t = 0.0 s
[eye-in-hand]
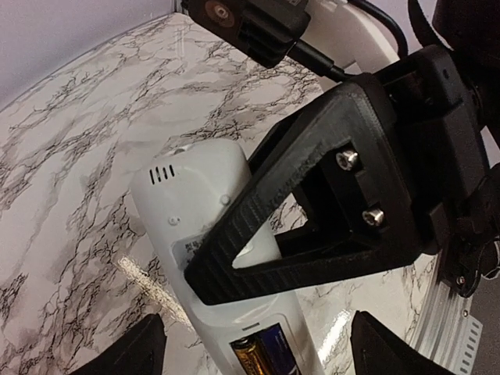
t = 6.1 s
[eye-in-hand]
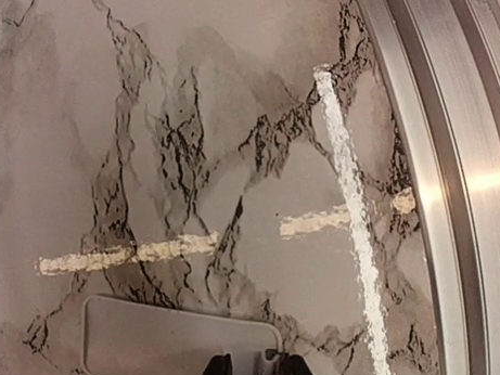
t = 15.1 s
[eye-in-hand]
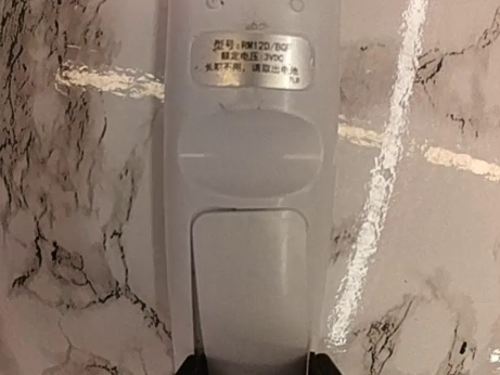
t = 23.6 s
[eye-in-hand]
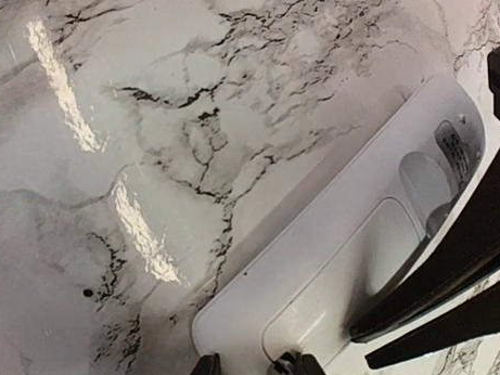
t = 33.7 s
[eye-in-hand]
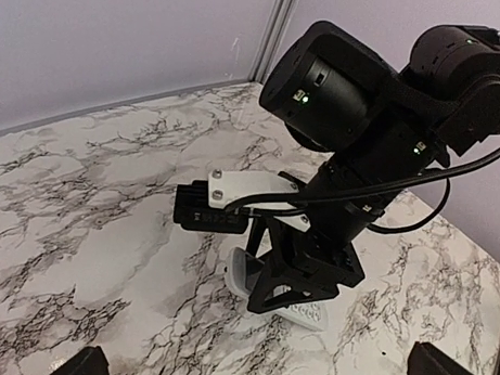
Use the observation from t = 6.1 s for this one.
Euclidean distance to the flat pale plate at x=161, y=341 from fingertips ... 30 millimeters
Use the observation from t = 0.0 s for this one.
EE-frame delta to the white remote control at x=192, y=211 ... Left 22 millimeters; up 47 millimeters; forward 11 millimeters
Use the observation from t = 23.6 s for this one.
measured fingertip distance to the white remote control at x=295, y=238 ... 40 millimeters
